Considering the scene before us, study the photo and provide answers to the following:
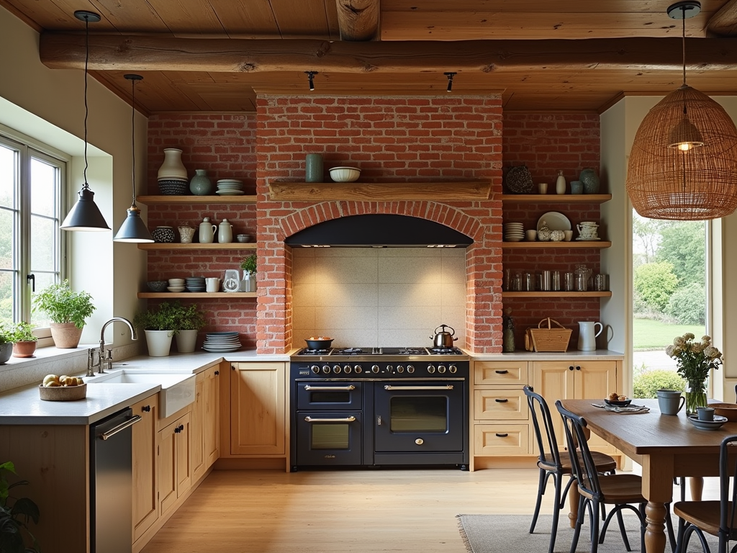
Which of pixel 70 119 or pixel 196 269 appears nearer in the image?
pixel 70 119

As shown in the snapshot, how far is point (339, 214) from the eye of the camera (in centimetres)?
502

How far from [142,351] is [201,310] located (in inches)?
24.1

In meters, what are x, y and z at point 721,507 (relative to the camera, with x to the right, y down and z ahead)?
(1.49, 0.98, 2.59)

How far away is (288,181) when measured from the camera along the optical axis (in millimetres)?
5051

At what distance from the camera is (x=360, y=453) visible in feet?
16.1

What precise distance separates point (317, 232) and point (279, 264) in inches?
16.1

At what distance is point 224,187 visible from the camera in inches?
207

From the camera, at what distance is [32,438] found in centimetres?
267

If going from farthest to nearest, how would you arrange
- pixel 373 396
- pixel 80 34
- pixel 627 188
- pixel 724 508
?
pixel 373 396 > pixel 80 34 > pixel 627 188 > pixel 724 508

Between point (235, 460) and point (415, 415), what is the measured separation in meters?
1.52

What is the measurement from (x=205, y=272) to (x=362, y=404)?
75.2 inches

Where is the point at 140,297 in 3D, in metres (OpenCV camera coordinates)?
(-1.95, 0.18, 5.26)

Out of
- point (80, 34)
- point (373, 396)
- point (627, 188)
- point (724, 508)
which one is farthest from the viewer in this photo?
point (373, 396)

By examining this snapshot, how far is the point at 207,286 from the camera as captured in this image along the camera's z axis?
5324 millimetres

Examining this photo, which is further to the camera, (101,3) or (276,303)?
(276,303)

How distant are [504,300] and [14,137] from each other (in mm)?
4028

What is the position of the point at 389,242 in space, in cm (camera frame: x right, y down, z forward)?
(17, -28, 503)

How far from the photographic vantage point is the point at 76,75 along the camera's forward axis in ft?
13.8

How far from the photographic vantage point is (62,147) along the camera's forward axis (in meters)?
4.44

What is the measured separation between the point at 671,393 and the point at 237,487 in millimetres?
3040

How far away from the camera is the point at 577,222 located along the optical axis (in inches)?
220

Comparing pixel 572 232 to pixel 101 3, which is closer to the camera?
pixel 101 3
